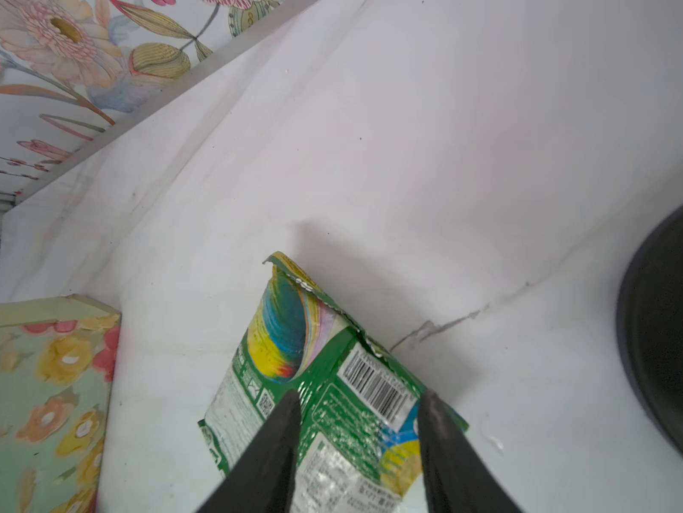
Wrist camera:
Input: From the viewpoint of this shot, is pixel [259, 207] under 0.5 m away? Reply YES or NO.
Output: YES
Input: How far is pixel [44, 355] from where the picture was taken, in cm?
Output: 26.8
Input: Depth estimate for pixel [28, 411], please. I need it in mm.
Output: 260
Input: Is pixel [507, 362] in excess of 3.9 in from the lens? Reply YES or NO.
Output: YES
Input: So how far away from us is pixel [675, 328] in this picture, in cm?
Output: 9.2
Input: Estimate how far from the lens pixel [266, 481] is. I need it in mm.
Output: 67
